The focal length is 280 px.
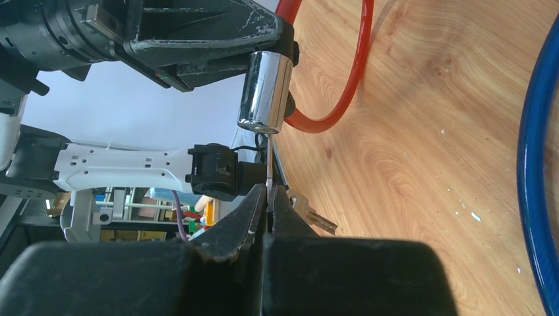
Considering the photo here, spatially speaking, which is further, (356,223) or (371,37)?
(371,37)

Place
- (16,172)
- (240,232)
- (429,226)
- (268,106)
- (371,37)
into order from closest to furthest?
(240,232), (268,106), (429,226), (371,37), (16,172)

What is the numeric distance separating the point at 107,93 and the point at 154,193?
41.4cm

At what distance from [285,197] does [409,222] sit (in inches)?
6.88

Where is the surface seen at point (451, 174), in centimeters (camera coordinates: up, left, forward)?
(-1.4, -13.4, 21.6)

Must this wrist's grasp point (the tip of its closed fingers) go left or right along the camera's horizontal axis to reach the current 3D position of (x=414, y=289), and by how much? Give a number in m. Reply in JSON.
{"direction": "right", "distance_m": 0.021}

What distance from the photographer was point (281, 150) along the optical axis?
0.518m

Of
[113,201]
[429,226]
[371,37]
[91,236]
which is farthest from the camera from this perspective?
[113,201]

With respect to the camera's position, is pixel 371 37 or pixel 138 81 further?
pixel 138 81

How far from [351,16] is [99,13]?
317mm

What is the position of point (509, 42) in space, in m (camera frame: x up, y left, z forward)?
(0.078, -0.159, 0.191)

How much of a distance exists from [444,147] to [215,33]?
191 millimetres

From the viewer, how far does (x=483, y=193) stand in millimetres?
193

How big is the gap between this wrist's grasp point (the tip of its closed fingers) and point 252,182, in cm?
34.5

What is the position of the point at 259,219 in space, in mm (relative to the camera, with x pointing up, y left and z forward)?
(-21, 6, 96)

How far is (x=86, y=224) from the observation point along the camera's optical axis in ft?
2.437

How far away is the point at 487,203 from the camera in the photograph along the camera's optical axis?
0.190m

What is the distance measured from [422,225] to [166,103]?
0.663m

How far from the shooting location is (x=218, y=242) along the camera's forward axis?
74 millimetres

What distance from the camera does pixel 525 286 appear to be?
16.5cm

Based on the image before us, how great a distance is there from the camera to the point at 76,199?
0.670 metres

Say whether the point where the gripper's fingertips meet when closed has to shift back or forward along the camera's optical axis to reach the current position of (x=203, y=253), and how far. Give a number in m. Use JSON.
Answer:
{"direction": "back", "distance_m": 0.108}

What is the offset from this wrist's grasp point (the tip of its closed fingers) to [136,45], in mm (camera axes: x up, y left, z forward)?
(77, 69, 1)

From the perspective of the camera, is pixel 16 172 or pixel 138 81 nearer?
pixel 16 172

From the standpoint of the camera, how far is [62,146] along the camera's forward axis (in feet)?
1.384

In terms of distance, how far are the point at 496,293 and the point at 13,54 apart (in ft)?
1.221

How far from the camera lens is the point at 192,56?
157 mm
